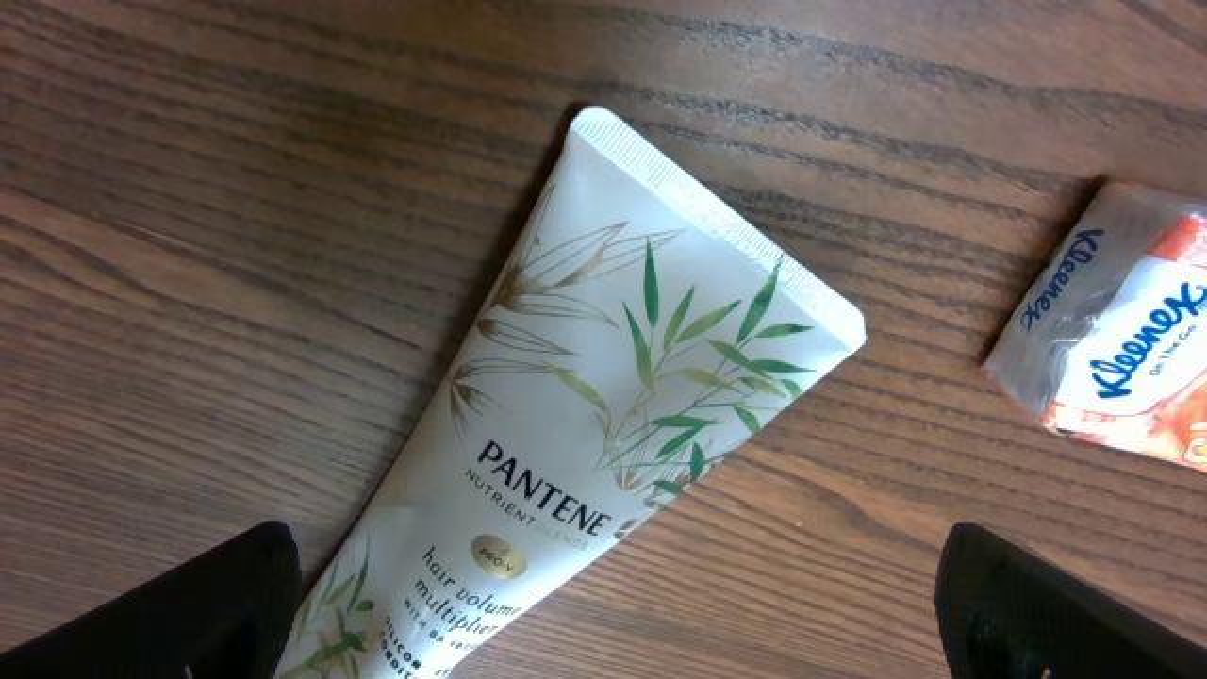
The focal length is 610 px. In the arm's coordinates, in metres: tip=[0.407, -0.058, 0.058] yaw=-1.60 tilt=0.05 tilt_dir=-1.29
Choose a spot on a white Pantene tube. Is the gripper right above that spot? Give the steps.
White Pantene tube: at (655, 332)
Spot straight below the gripper: (593, 437)
Offset right in the image ≈ 0.012 m
Offset up in the image ≈ 0.018 m
Image right, in the arm's axes = (cos(yaw), sin(yaw)) = (cos(-1.60), sin(-1.60)) = (-0.029, -1.000)
Image up, in the arm's axes = (-sin(yaw), cos(yaw)) = (1.000, -0.029)
Move = offset right × image right + offset up × image up = 0.012 × (-0.029, -1.000) + 0.018 × (1.000, -0.029) = (0.018, -0.013) m
New position = tip + move = (0.407, -0.058) + (0.018, -0.013) = (0.425, -0.071) m
Distance to move = √(0.018² + (-0.013)²) = 0.022 m
Lined up (within 0.02 m)? 0.022 ≥ 0.02, so no
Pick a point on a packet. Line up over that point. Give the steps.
Packet: at (1100, 351)
Spot straight below the gripper: (593, 437)
Offset right in the image ≈ 0.107 m
Offset up in the image ≈ 0.015 m
Image right, in the arm's axes = (cos(yaw), sin(yaw)) = (cos(-1.60), sin(-1.60)) = (-0.029, -1.000)
Image up, in the arm's axes = (-sin(yaw), cos(yaw)) = (1.000, -0.029)
Move = offset right × image right + offset up × image up = 0.107 × (-0.029, -1.000) + 0.015 × (1.000, -0.029) = (0.012, -0.107) m
New position = tip + move = (0.407, -0.058) + (0.012, -0.107) = (0.419, -0.165) m
Distance to move = √(0.012² + (-0.107)²) = 0.108 m
Lined up before the move (within 0.02 m)? 0.108 ≥ 0.02, so no
